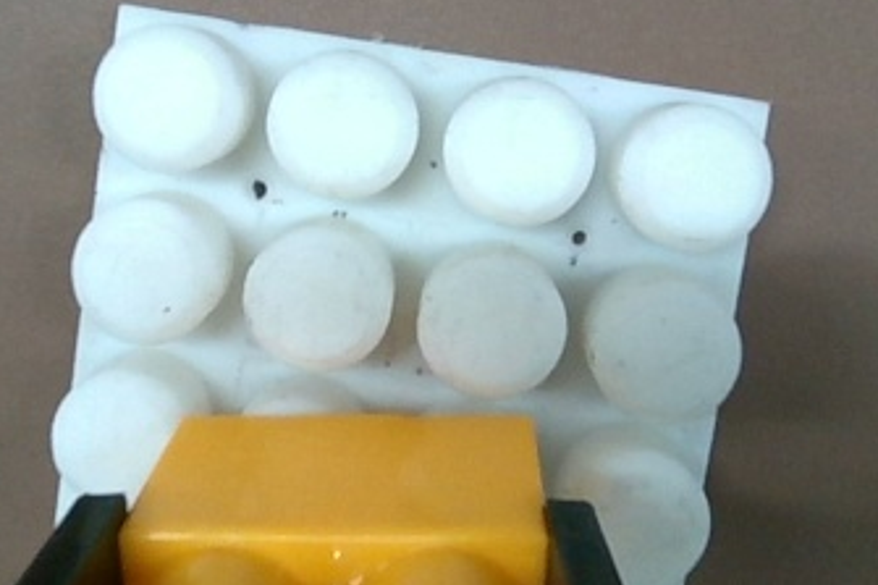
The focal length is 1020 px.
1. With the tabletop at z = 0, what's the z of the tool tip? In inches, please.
roughly 1.7 inches
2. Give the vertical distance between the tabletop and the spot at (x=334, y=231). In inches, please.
roughly 0.7 inches
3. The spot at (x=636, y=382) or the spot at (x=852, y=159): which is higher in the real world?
the spot at (x=636, y=382)
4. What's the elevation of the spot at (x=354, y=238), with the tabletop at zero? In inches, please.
roughly 0.7 inches
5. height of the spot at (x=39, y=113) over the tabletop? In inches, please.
roughly 0.0 inches
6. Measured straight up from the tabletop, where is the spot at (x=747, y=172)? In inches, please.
roughly 0.9 inches
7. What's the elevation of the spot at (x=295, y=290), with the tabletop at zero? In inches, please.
roughly 0.8 inches
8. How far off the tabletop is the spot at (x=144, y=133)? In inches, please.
roughly 0.8 inches
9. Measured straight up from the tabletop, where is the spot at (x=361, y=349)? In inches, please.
roughly 0.9 inches
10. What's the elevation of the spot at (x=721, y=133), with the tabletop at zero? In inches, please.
roughly 0.8 inches
